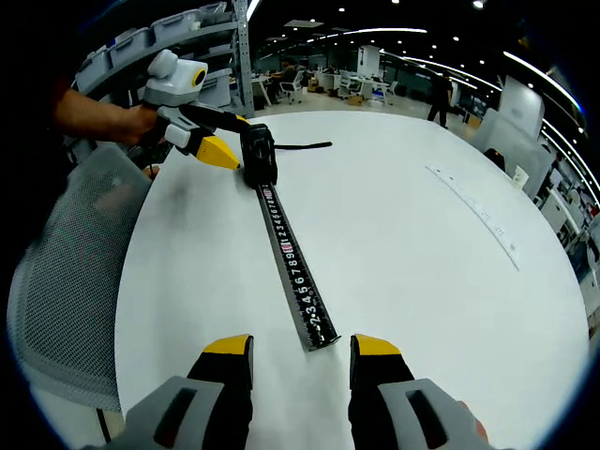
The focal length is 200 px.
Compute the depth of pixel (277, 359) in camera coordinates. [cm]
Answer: About 14.2 cm.
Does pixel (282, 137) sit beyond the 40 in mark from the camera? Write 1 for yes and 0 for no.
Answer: 0
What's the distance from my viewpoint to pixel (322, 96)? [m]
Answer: The depth is 3.959 m.
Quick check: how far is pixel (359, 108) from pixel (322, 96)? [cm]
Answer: Estimated: 135.0 cm.
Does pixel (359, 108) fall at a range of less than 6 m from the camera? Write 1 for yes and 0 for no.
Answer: 1
